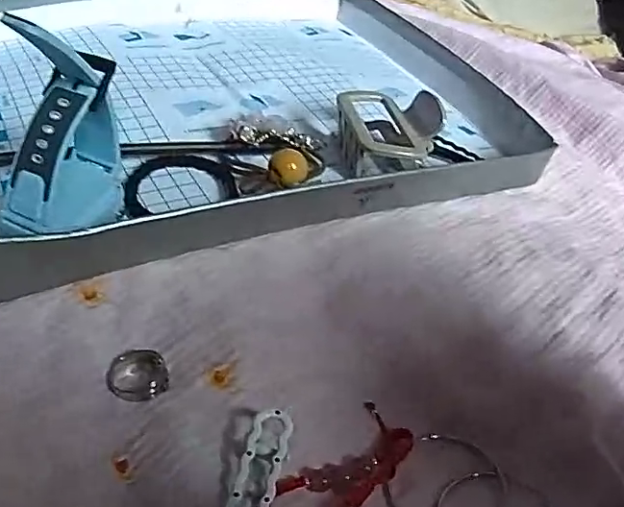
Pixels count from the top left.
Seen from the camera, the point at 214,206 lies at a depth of 9.1 in.
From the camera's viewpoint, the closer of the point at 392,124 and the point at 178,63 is the point at 392,124.
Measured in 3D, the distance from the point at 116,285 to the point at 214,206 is 2.0 in.
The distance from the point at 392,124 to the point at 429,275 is 3.6 in.
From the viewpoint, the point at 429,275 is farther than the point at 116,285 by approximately 1.9 in.
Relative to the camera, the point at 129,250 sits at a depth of 8.9 in.
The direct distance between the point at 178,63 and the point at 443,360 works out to 10.0 in.
